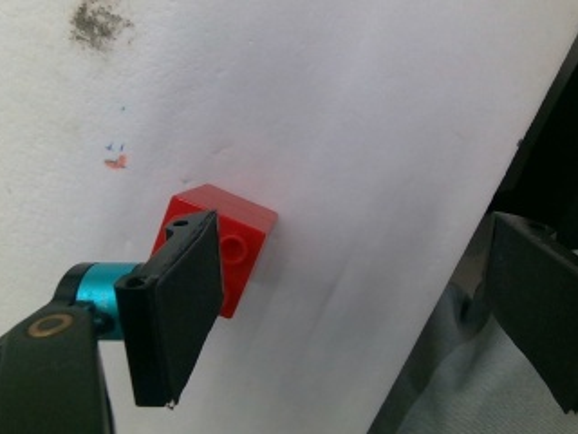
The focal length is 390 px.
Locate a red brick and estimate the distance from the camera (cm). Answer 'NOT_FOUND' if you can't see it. (233, 237), 11.4 cm
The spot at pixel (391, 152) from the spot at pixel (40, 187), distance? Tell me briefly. About 14.0 cm apart.
